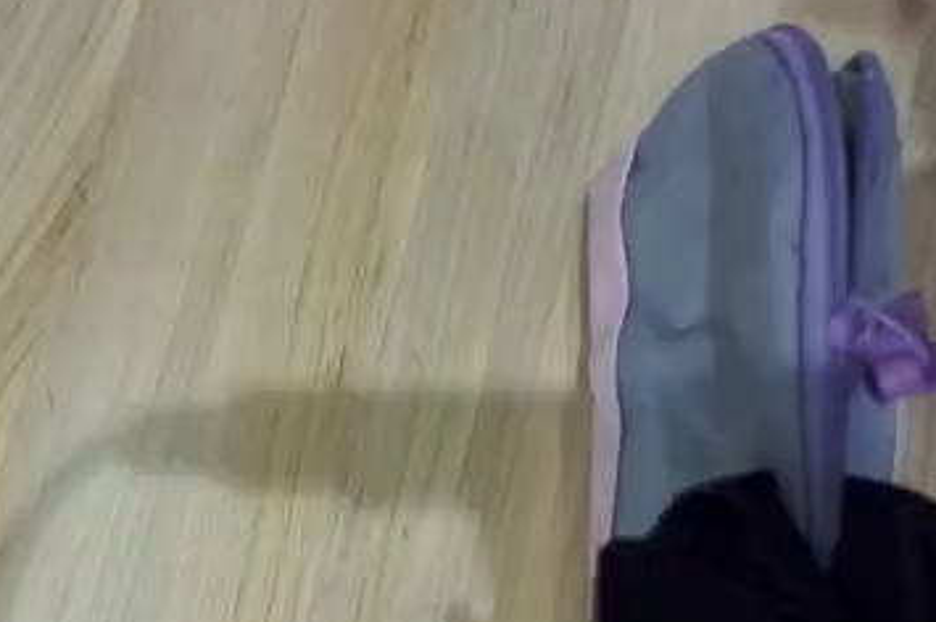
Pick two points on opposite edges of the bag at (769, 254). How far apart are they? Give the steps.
Real size ≈ 8.9 cm
Opposite edges: (767, 30), (772, 475)
Size in pixels = √((772 - 767)² + (475 - 30)²) = 445 px
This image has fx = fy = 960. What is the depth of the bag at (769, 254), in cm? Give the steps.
Depth = focal length · real size / size in pixels = 960 · 8.9 / 445 = 19.2 cm
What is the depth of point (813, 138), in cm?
18.0
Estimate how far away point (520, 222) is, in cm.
28.2
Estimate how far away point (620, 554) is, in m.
0.157
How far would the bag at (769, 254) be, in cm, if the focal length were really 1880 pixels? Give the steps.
Depth = focal length · real size / size in pixels = 1880 · 8.9 / 445 = 37.6 cm
